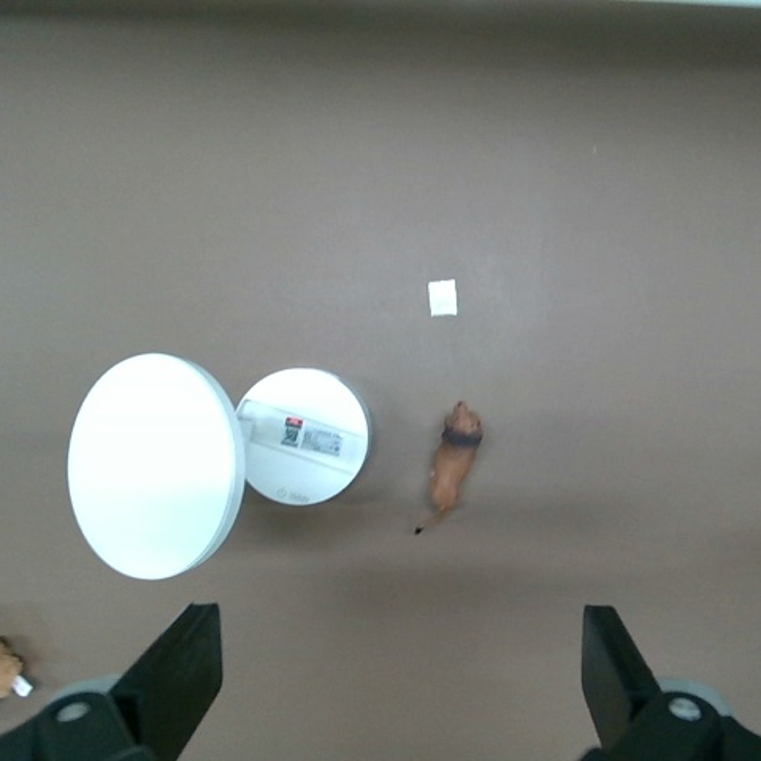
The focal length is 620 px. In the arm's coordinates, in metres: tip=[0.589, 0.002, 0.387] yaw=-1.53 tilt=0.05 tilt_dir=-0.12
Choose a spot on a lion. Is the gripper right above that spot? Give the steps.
Lion: pixel (454, 462)
Spot straight below the gripper: (429, 437)
Gap right in the image ≈ 0.021 m
Gap up in the image ≈ -0.014 m
Image right, in the arm's axes = (cos(yaw), sin(yaw)) = (cos(-1.53), sin(-1.53)) = (0.041, -0.999)
Image up, in the arm's axes = (-sin(yaw), cos(yaw)) = (0.999, 0.041)
Move = gap right × image right + gap up × image up = 0.021 × (0.041, -0.999) + (-0.014) × (0.999, 0.041) = (-0.013, -0.022) m
New position = tip + move = (0.589, 0.002) + (-0.013, -0.022) = (0.576, -0.020) m
Length of the move = √((-0.013)² + (-0.022)²) = 0.026 m
Lined up (within 0.02 m)? 0.026 ≥ 0.02, so no
